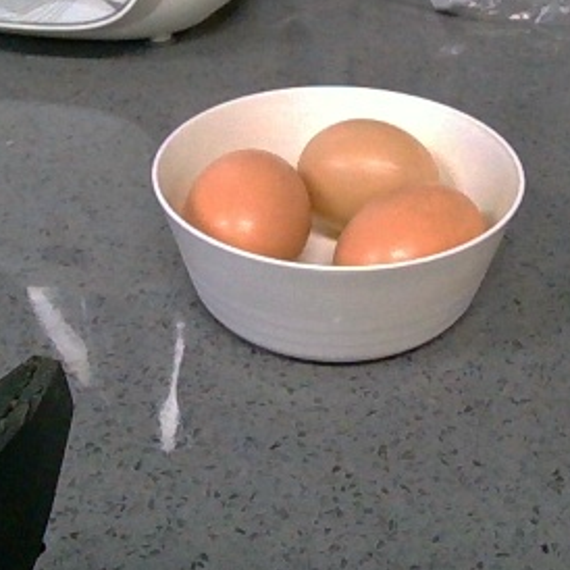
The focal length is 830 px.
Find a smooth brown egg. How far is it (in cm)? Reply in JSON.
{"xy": [356, 161], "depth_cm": 28.2}
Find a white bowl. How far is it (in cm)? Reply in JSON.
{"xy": [311, 311], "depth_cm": 23.0}
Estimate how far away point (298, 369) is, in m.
0.251
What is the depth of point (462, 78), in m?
0.455
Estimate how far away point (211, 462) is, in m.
0.220
